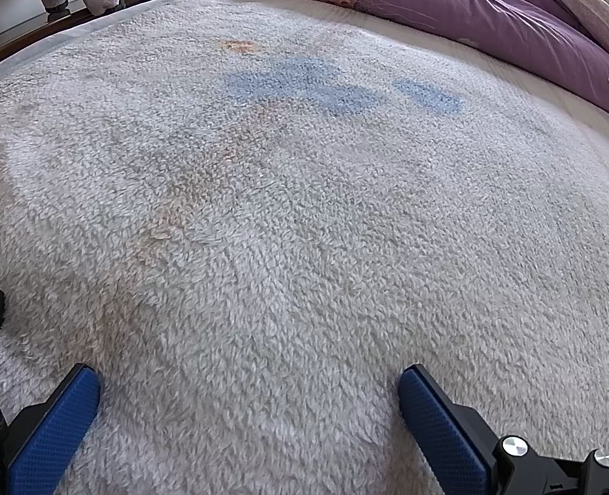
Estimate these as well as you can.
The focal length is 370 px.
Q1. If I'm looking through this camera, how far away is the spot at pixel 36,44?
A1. About 27.8 cm

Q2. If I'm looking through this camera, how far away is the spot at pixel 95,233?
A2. About 14.0 cm

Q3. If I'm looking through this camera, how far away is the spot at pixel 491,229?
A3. About 18.5 cm

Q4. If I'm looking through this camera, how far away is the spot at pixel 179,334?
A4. About 12.3 cm

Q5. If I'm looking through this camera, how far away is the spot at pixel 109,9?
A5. About 58.7 cm

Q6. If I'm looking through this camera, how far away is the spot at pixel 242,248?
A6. About 15.2 cm

